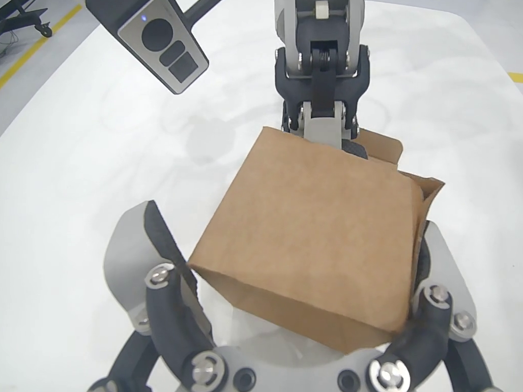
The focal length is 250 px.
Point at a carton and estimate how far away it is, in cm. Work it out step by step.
Location: (312, 222)
Opposite edges: (230, 186), (412, 265)
Size in pixels = sqrt((412 - 230)^2 + (265 - 186)^2) = 198 px
Physical size ≈ 8.3 cm
Distance = focal length * physical size / size in pixels = 250 * 8.3 / 198 = 10.5 cm
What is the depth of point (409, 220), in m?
0.105
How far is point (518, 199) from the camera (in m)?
0.211
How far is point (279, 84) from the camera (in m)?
0.125
